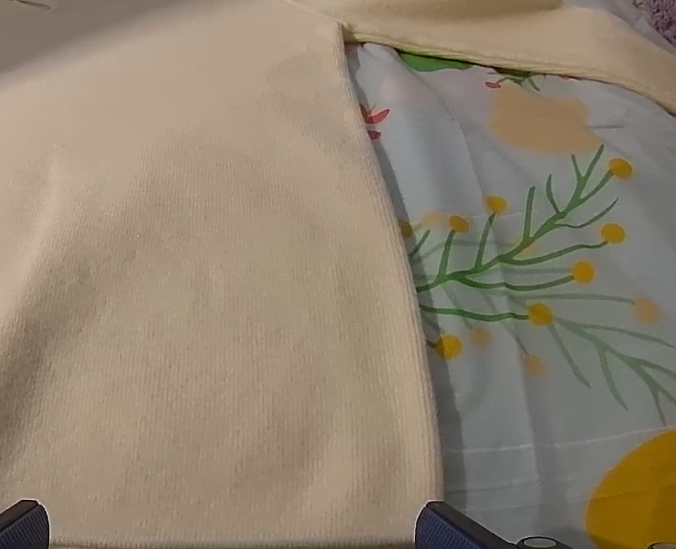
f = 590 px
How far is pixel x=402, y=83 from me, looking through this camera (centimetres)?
35
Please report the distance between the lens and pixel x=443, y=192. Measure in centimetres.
29
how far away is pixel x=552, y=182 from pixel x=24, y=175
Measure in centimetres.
28
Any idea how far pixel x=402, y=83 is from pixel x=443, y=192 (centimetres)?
10
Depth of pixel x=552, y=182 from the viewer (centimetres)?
30
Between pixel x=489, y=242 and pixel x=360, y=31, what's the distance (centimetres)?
19
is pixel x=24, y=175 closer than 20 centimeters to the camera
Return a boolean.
false
